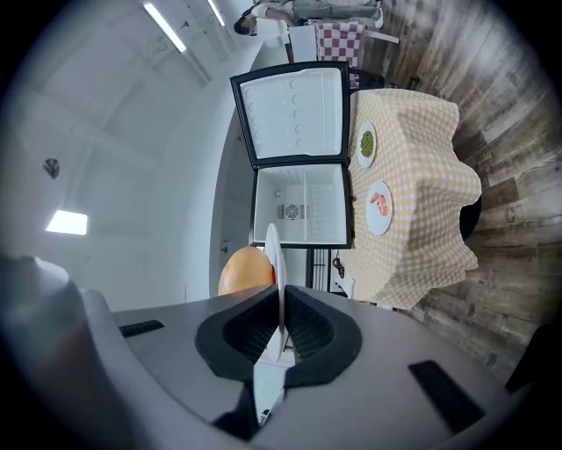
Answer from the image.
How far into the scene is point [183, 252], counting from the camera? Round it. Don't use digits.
One hundred sixty-four centimetres.

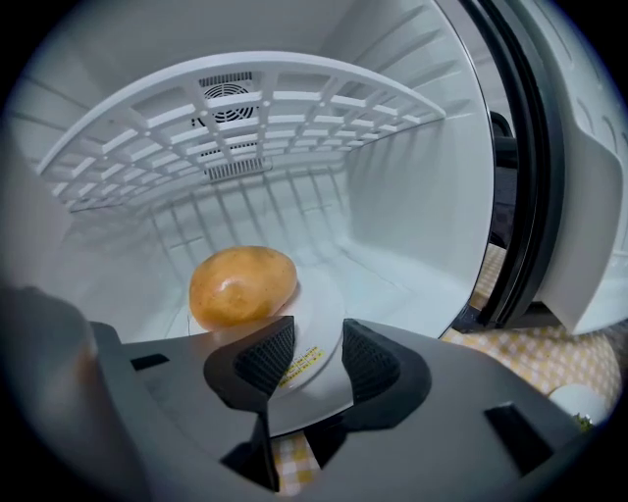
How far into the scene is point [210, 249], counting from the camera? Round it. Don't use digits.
Twenty centimetres.

